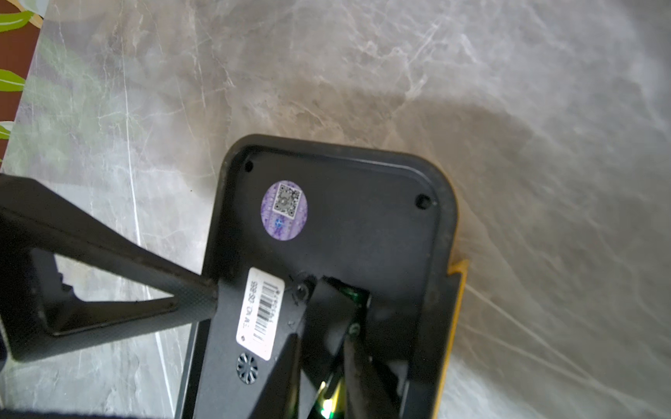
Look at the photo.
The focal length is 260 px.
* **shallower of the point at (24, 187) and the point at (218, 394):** The point at (24, 187).
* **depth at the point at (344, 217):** 9.6 centimeters.
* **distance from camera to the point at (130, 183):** 21.2 centimeters.
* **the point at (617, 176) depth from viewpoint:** 9.8 centimeters.
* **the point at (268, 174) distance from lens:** 11.1 centimeters.
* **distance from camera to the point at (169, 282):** 9.5 centimeters.
